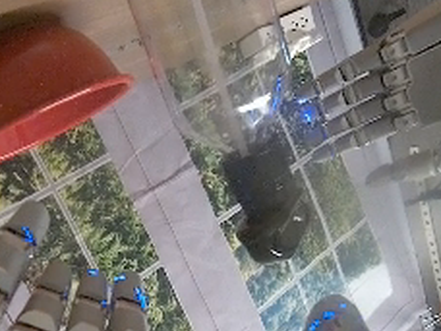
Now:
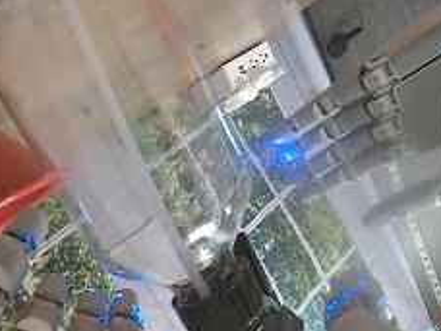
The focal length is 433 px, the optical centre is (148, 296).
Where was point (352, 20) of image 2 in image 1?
[397, 0]
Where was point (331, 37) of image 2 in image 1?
[374, 16]
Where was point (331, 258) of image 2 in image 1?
[341, 227]
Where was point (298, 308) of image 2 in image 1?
[303, 269]
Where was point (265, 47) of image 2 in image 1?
[307, 12]
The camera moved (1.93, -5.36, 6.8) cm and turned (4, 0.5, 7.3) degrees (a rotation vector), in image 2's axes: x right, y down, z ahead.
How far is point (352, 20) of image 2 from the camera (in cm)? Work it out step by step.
In image 1: (397, 0)
Lens distortion: small, but non-square pixels can throw off triangulation
Depth by eye ≈ 169.3 cm
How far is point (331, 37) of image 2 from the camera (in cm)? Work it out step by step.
In image 1: (374, 16)
Lens distortion: small, but non-square pixels can throw off triangulation
Depth by eye ≈ 177.8 cm
